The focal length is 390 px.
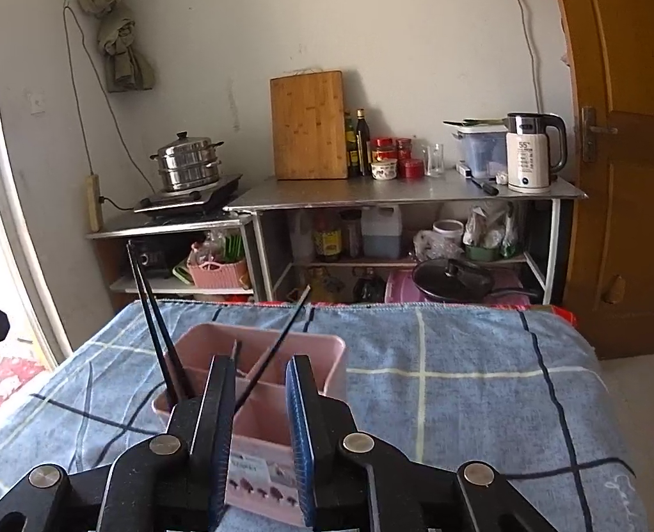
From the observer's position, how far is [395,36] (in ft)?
4.48

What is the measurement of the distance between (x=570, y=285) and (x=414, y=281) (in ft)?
2.03

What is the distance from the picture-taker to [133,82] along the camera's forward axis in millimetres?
1508

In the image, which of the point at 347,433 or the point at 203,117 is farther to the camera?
the point at 203,117

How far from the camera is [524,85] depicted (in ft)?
4.38

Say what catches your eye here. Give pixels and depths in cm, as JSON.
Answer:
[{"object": "blue checked tablecloth", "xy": [452, 385], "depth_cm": 43.7}, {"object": "pink divided utensil holder", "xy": [260, 417], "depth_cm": 30.1}]

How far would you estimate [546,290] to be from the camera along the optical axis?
1.21 meters

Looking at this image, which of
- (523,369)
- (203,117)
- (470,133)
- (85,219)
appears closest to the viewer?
(523,369)

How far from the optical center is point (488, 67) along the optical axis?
52.71 inches

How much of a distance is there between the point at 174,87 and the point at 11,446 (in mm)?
1659

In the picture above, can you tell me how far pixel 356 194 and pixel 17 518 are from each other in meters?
1.29

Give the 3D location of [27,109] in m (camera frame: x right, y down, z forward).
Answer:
(-1.066, -0.594, 1.047)

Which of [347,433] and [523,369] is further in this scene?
[523,369]

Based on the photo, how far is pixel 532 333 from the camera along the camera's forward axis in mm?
488

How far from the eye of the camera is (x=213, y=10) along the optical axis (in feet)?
4.64

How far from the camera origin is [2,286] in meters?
1.21

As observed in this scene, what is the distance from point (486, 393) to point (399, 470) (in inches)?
15.56

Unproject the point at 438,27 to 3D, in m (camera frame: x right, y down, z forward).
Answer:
(0.480, -0.928, 1.317)
